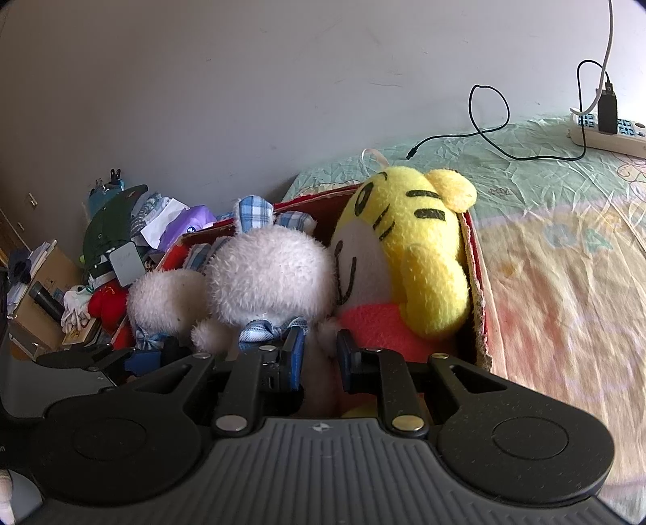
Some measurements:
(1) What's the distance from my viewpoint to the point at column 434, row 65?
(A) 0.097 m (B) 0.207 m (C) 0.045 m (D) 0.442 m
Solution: (D) 0.442 m
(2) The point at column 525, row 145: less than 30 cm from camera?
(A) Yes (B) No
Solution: (B) No
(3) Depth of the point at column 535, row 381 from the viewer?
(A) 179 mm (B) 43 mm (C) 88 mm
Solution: (A) 179 mm
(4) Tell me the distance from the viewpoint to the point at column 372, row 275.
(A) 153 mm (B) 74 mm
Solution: (A) 153 mm
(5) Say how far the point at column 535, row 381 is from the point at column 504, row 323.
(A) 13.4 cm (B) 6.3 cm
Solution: (B) 6.3 cm
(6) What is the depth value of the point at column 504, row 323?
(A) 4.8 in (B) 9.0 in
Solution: (B) 9.0 in
